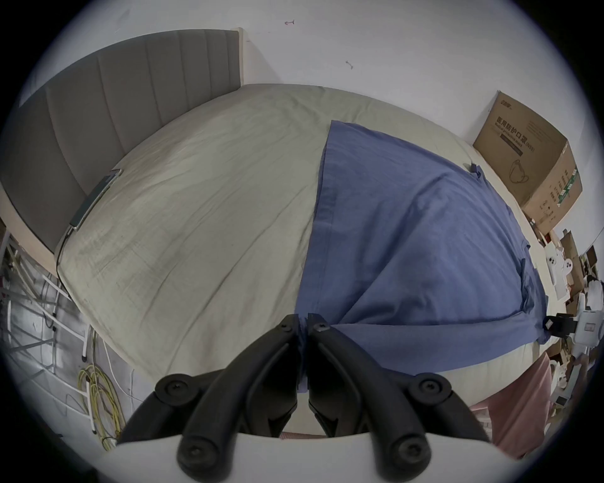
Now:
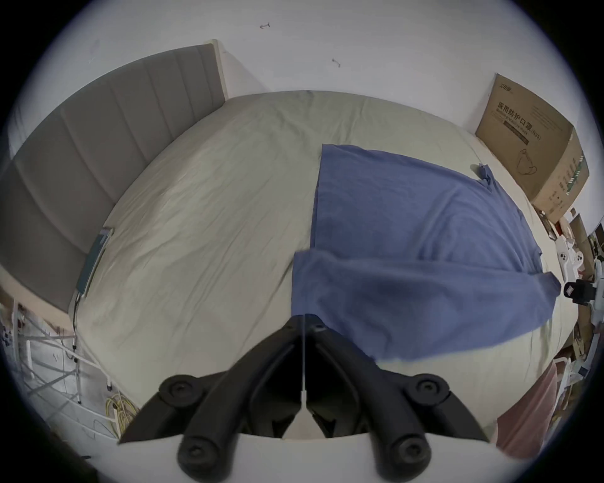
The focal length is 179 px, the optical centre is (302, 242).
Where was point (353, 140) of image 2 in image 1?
[358, 122]
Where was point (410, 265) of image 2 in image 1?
[406, 209]
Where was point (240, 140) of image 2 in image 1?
[256, 111]
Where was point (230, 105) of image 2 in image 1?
[246, 89]
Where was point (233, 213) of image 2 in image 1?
[249, 155]
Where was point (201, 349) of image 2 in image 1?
[197, 256]
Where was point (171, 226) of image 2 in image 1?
[186, 163]
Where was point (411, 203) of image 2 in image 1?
[407, 171]
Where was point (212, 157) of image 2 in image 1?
[229, 120]
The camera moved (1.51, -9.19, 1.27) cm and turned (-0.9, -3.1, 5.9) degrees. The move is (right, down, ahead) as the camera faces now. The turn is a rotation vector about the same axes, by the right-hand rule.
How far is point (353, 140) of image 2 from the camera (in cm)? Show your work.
In image 1: (358, 122)
Lens distortion: too large to triangulate
Estimated depth ≈ 35.7 cm
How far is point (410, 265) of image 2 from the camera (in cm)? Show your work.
In image 1: (406, 209)
Lens distortion: too large to triangulate
Estimated depth ≈ 19.3 cm
